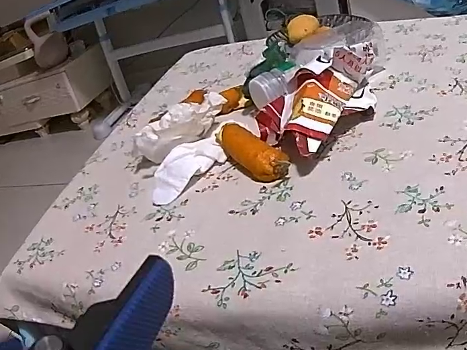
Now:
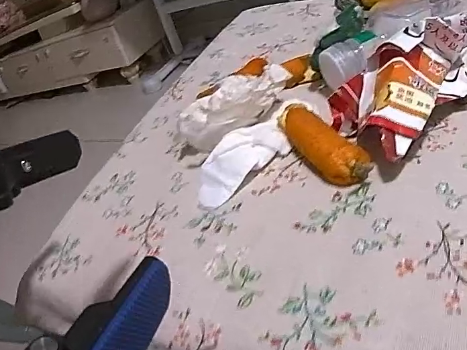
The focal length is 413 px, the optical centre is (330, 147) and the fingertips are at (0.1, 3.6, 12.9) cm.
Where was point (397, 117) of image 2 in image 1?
[308, 124]
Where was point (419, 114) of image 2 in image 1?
[326, 122]
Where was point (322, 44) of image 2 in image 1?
[251, 74]
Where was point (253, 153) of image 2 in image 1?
[196, 161]
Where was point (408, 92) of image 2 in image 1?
[318, 105]
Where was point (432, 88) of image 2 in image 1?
[339, 102]
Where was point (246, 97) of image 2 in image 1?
[190, 117]
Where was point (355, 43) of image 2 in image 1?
[279, 72]
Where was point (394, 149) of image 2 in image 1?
[307, 148]
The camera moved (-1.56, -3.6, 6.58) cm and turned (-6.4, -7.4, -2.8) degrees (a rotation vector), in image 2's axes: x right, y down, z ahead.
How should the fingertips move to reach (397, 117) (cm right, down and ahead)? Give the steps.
Same point in image 1: (308, 124)
Lens distortion: small
Without the rotation = (308, 124) rotated by (6.4, 7.4, 2.8) degrees = (364, 77)
Disparity in y = 77 - 117 = -40 px
Pixels from centre = 77 - 147 = -70 px
Depth = (focal length * move down - pixels from centre * move ahead) / disparity = (413 * (-3.6) - (-70) * 6.58) / (-40) = (-1486.8 - (-460.6)) / (-40) = -1026.2 / (-40) = 25.7 cm
Right of the camera = (x - centre x) * depth / focal length = (397 - 330) * 25.7 / 413 = 4.2 cm
Down from the camera = (y - centre y) * depth / focal length = (117 - 147) * 25.7 / 413 = -1.9 cm
From the fingertips = (right, down, depth) - fingertips = (4.2, -1.9, 25.7) - (0.1, 3.6, 12.9) = (4.1, -5.5, 12.8) cm
Between the fingers? no
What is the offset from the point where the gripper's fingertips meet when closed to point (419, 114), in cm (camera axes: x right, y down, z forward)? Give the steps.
Same point in image 1: (326, 122)
Lens distortion: small
Without the rotation = (326, 122) rotated by (6.4, 7.4, 2.8) degrees = (382, 76)
Disparity in y = 76 - 114 = -38 px
Pixels from centre = 76 - 147 = -71 px
Depth = (focal length * move down - pixels from centre * move ahead) / disparity = (413 * (-3.6) - (-71) * 6.58) / (-38) = (-1486.8 - (-467.18)) / (-38) = -1019.62 / (-38) = 26.8 cm
Right of the camera = (x - centre x) * depth / focal length = (419 - 330) * 26.8 / 413 = 5.8 cm
Down from the camera = (y - centre y) * depth / focal length = (114 - 147) * 26.8 / 413 = -2.1 cm
From the fingertips = (right, down, depth) - fingertips = (5.8, -2.1, 26.8) - (0.1, 3.6, 12.9) = (5.7, -5.7, 13.9) cm
Between the fingers? no
